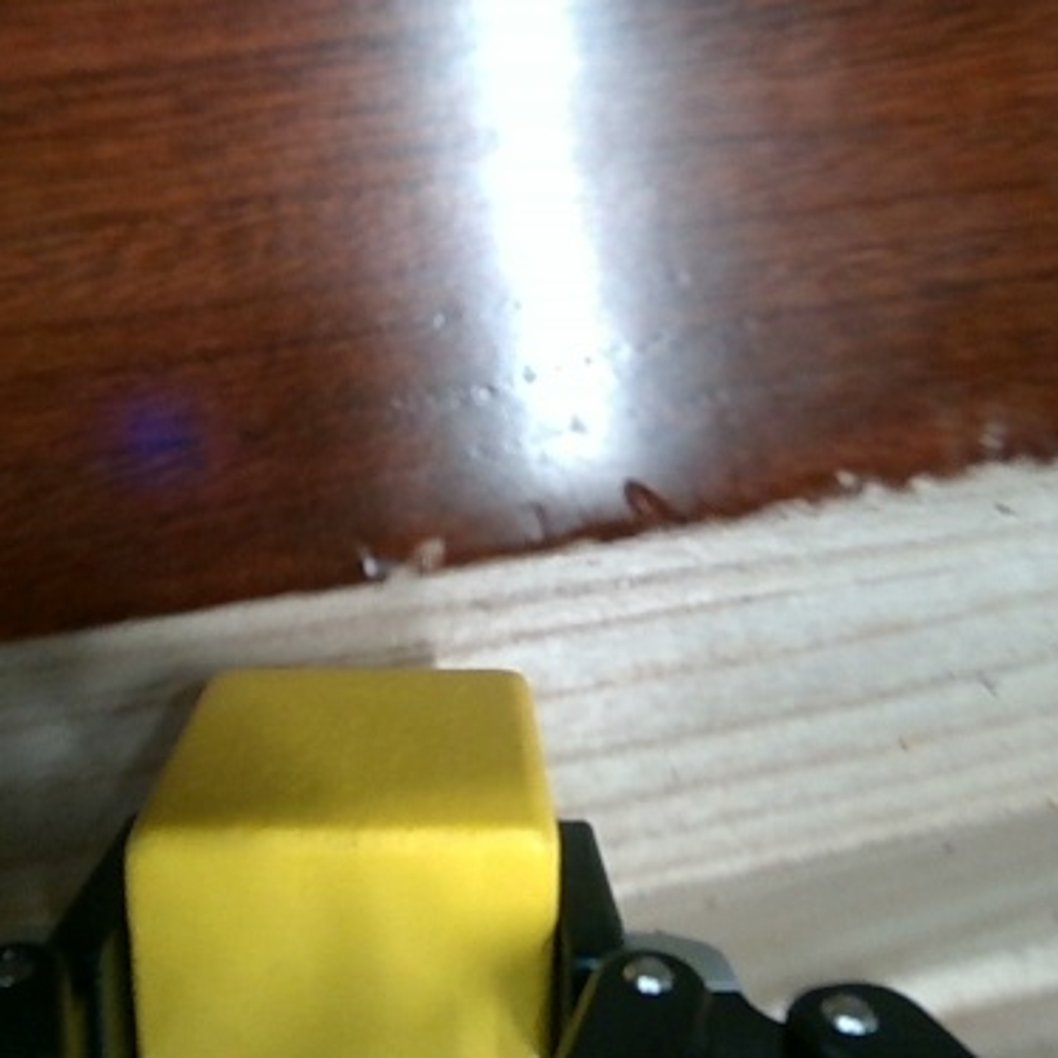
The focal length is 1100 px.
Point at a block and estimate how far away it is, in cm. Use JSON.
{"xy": [347, 832], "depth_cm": 12.2}
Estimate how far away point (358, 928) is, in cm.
12.1
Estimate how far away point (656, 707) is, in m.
0.20
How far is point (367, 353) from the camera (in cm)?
9.9
